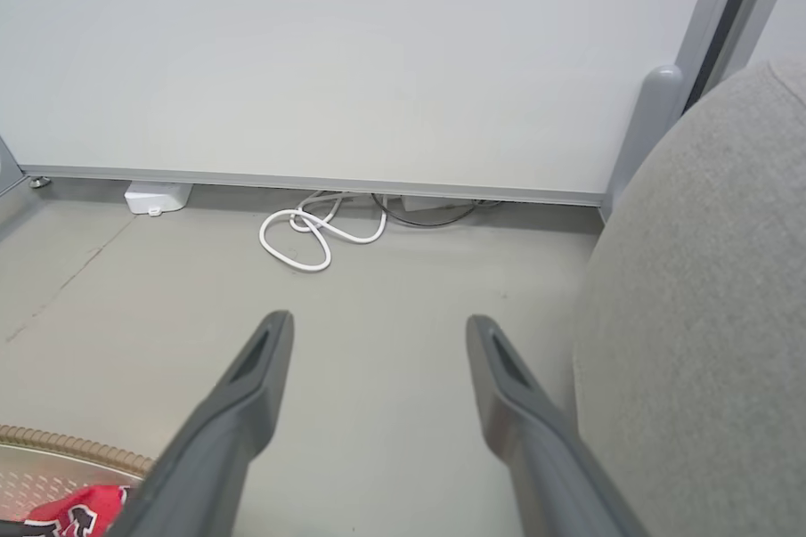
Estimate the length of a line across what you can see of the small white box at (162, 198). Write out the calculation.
Physical size: about 9.8 cm
Opposite edges: (125, 197), (187, 200)
Size in the image = sqrt((187 - 125)^2 + (200 - 197)^2) = 62 px
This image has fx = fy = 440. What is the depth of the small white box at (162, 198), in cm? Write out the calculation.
Depth = focal length * physical size / size in the image = 440 * 9.8 / 62 = 69.5 cm
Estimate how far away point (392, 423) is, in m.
0.451
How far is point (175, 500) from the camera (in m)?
0.061
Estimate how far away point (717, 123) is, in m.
0.217
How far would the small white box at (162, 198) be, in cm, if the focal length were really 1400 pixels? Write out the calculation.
Depth = focal length * physical size / size in the image = 1400 * 9.8 / 62 = 221.3 cm
